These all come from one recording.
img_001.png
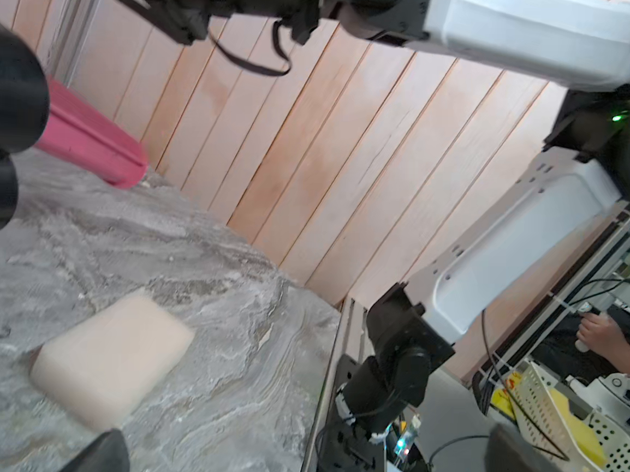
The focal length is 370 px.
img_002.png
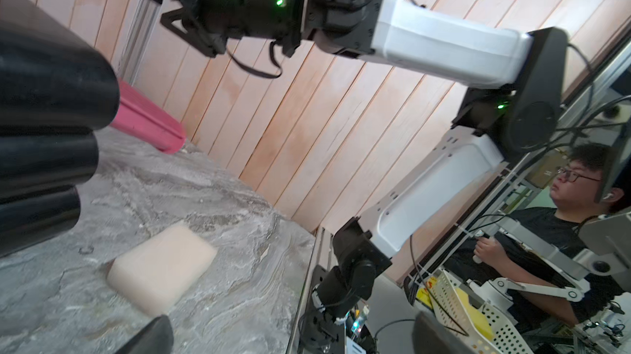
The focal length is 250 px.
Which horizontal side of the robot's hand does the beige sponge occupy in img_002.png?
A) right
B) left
B) left

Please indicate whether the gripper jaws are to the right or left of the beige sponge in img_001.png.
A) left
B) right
B) right

